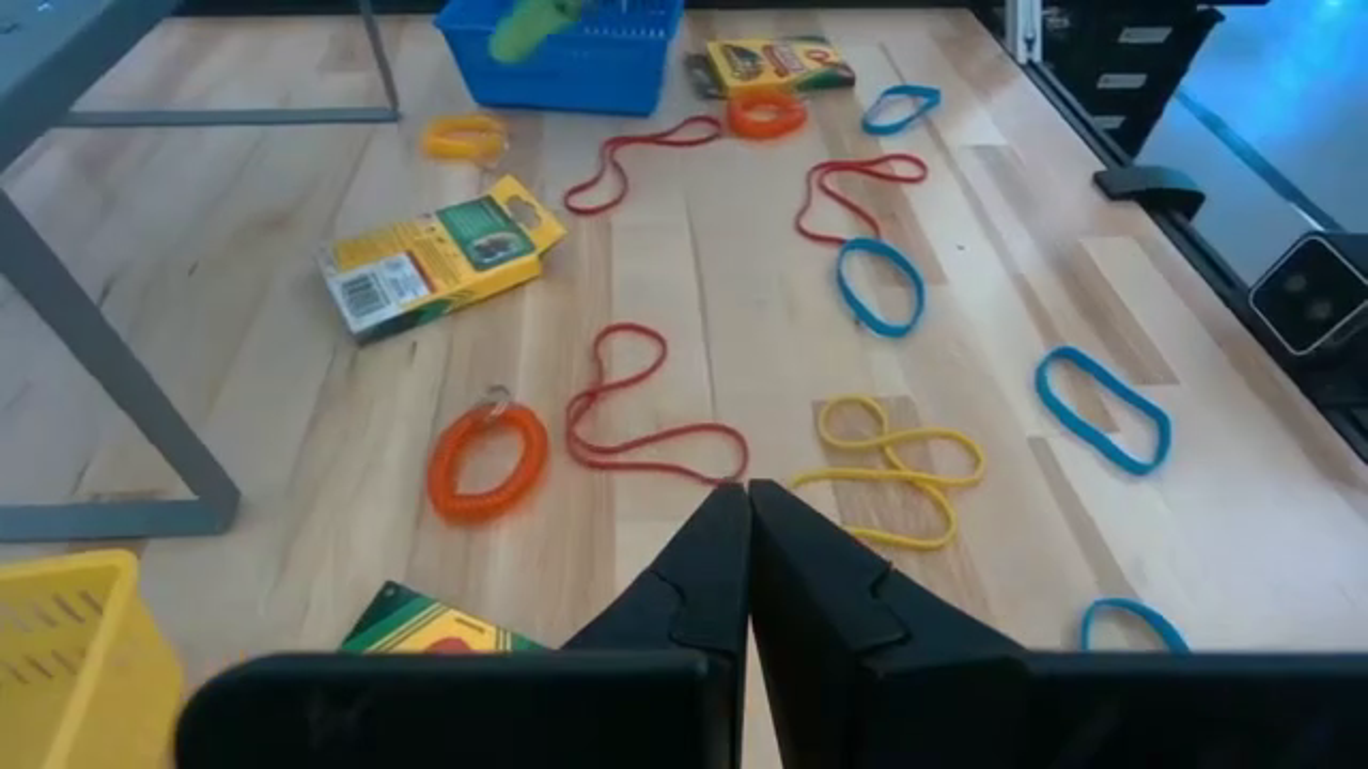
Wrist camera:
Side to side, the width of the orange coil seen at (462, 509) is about 5.5 cm.
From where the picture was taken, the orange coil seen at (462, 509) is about 26.5 cm away.
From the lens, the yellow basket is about 17.1 cm away.
